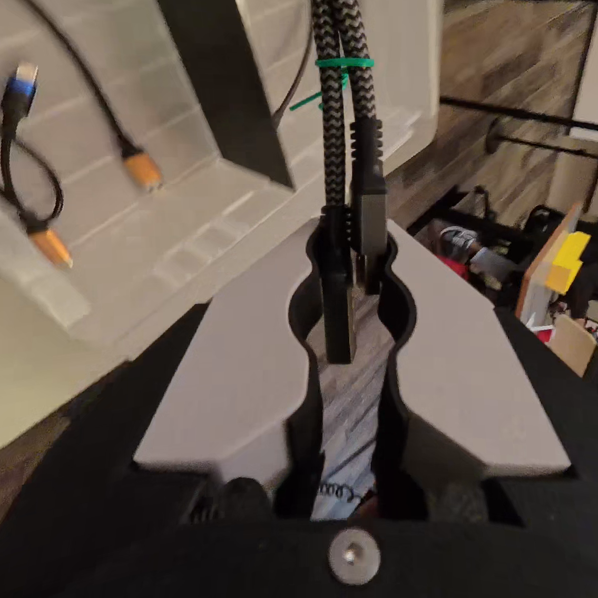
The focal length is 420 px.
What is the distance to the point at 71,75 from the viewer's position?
235mm

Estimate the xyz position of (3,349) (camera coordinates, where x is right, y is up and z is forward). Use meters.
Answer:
(-0.169, -0.027, 0.277)

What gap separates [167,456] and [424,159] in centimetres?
231.1

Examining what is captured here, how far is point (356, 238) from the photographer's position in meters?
0.116

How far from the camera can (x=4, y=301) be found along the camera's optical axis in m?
0.265

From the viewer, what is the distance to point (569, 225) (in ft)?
6.715

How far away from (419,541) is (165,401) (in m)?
0.046

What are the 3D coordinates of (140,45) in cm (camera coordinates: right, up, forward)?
(-9.0, 15.1, 25.1)

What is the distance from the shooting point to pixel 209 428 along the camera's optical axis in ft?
0.238

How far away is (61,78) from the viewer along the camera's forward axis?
23.3 centimetres

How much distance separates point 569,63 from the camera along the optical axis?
3262 millimetres

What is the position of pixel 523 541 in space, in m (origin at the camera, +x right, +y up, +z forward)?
(0.028, -0.029, 0.051)

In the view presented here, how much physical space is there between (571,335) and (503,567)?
8.068 feet

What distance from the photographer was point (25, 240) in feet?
0.695

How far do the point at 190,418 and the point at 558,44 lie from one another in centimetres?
405.2

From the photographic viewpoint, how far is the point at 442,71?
1.923 meters
